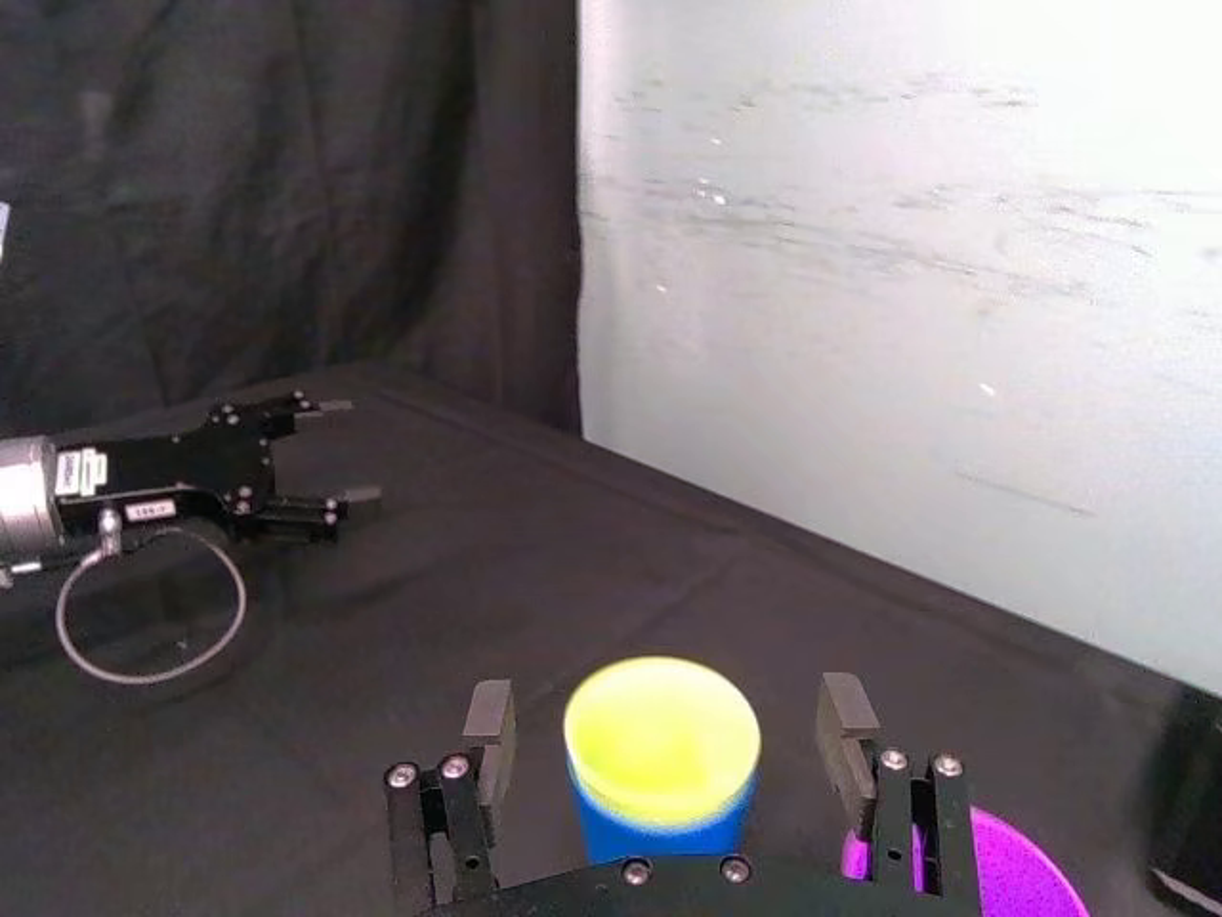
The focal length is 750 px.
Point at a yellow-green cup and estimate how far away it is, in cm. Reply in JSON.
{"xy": [659, 734], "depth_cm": 25.7}
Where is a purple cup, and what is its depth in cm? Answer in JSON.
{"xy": [999, 874], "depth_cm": 22.8}
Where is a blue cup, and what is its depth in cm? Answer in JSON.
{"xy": [648, 837], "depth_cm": 22.7}
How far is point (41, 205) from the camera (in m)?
0.65
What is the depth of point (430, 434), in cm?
70.1
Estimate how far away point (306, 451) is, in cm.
66.7
